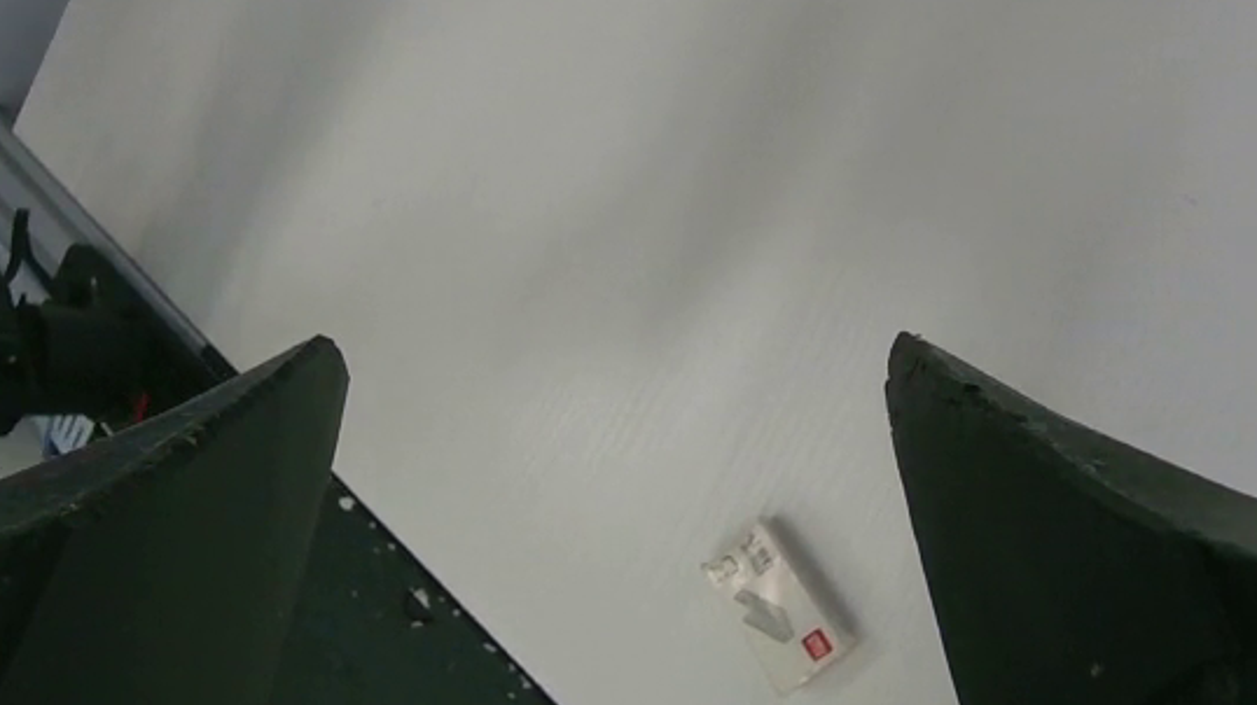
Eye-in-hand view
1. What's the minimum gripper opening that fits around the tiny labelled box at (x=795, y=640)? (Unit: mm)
27 mm
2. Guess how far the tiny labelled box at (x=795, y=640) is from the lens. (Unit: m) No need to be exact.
0.32 m
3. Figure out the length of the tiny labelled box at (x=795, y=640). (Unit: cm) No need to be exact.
5 cm
